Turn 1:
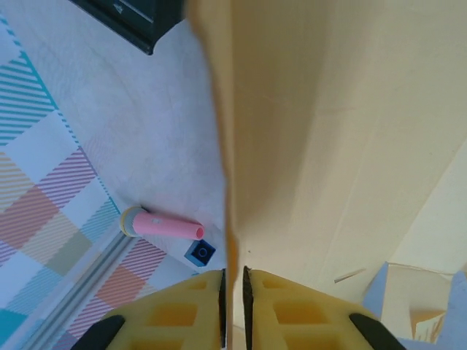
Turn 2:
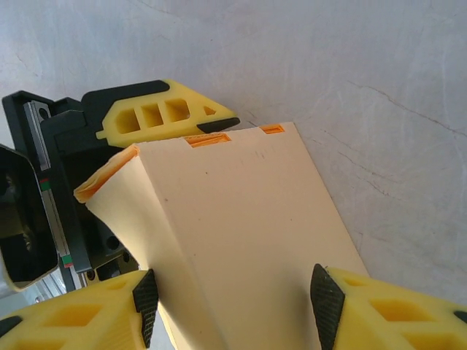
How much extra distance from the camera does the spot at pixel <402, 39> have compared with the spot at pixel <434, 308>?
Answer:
5.4 cm
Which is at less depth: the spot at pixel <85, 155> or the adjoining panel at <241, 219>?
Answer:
the adjoining panel at <241, 219>
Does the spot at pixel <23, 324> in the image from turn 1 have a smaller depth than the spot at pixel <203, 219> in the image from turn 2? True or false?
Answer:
false
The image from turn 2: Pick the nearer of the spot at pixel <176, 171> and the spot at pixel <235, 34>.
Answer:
the spot at pixel <176, 171>
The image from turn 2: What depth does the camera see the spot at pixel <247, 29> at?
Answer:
15.5 cm
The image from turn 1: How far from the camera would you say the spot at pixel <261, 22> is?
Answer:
14.4 cm
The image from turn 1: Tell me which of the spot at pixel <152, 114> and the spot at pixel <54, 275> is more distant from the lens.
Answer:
the spot at pixel <54, 275>
